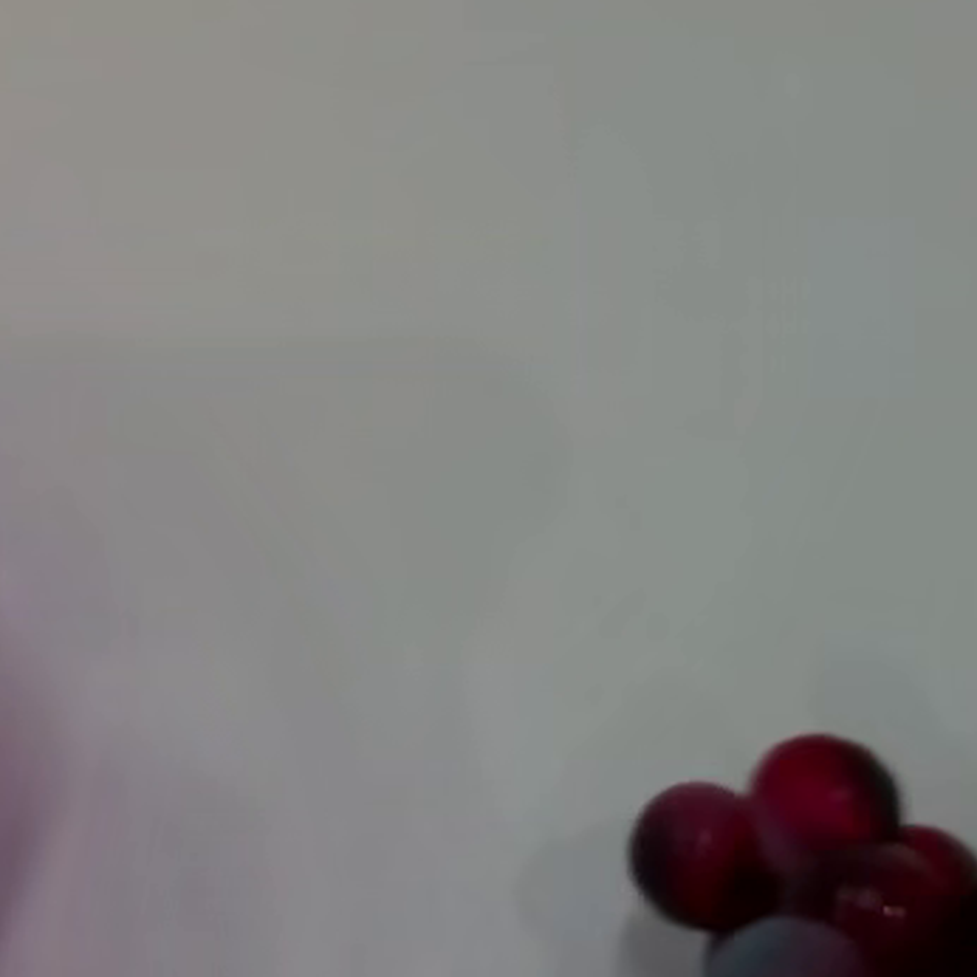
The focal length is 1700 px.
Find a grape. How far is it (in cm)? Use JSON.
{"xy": [701, 873], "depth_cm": 21.2}
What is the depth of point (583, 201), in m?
0.329
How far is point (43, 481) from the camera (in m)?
0.286
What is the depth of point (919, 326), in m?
0.308
